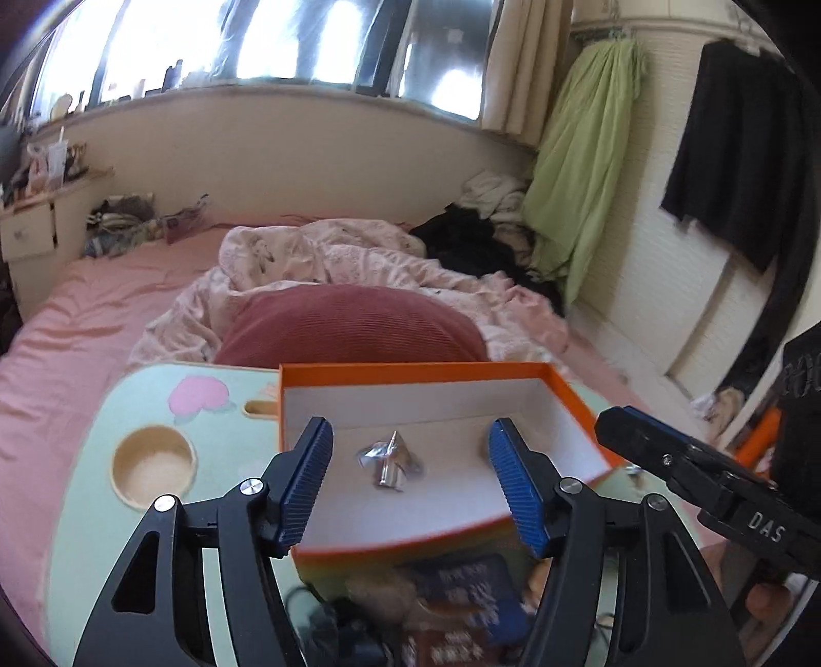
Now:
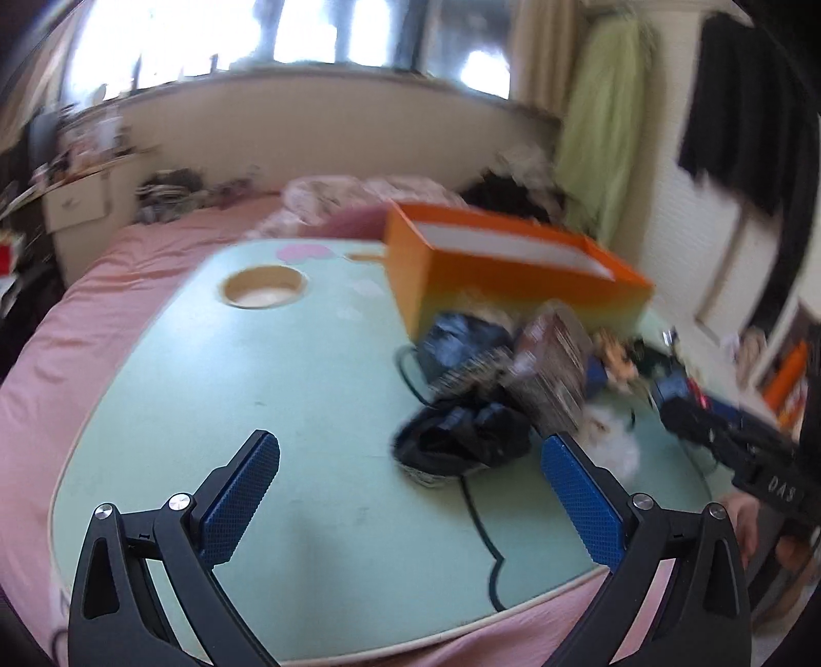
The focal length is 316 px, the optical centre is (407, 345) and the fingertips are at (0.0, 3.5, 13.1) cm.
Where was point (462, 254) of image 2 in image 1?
[339, 551]
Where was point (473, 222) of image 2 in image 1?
[388, 377]
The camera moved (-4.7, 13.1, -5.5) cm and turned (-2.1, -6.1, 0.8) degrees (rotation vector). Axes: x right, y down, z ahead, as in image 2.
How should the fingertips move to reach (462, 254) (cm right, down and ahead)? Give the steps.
In image 1: (339, 551)
Lens distortion: too large to triangulate
Depth by eye ≈ 16.8 cm
Right of the camera ≈ 3.0 cm
Down from the camera ≈ -5.0 cm
From the fingertips = (right, down, depth) − fingertips = (3.0, -5.0, 16.8) − (0.0, 3.5, 13.1) = (3.0, -8.5, 3.7) cm
Between the fingers? no
